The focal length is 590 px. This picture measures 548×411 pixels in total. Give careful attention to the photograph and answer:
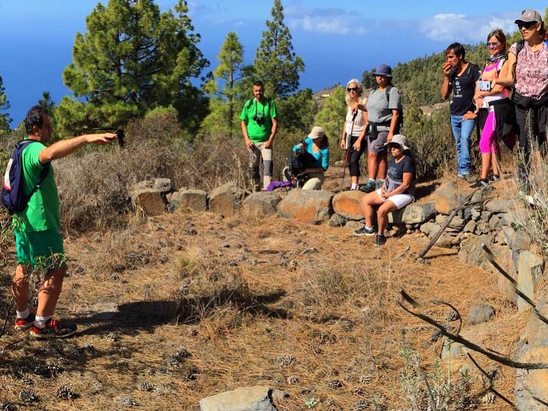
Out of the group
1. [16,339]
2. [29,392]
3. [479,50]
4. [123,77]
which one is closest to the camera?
[29,392]

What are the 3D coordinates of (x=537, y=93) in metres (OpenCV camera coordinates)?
(2.48, -1.05, 5.62)

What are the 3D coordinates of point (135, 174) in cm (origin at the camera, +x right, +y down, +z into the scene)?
(-194, -43, 830)

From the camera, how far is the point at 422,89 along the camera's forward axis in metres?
40.1

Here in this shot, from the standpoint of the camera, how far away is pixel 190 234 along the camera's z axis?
6.99 metres

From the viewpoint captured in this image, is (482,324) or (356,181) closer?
(482,324)

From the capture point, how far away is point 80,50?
18.8 metres

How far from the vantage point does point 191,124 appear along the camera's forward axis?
828 inches

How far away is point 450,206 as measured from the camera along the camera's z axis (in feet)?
20.4

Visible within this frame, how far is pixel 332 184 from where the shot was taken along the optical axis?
28.1ft

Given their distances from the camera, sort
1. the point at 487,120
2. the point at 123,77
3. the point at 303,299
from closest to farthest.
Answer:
the point at 303,299 → the point at 487,120 → the point at 123,77

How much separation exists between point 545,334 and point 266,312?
223 centimetres

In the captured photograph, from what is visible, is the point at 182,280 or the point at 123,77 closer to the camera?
the point at 182,280

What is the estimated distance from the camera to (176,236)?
22.6 ft

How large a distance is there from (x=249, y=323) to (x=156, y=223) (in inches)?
117

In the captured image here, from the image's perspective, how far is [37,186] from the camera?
13.2ft

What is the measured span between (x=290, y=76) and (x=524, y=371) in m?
18.6

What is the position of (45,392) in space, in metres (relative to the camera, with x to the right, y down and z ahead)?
(-1.39, 1.14, 3.61)

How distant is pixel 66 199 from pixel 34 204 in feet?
10.0

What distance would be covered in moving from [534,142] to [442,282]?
60.4 inches

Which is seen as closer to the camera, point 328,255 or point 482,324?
point 482,324

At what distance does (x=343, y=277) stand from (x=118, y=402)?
237cm

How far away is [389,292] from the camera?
16.8 ft
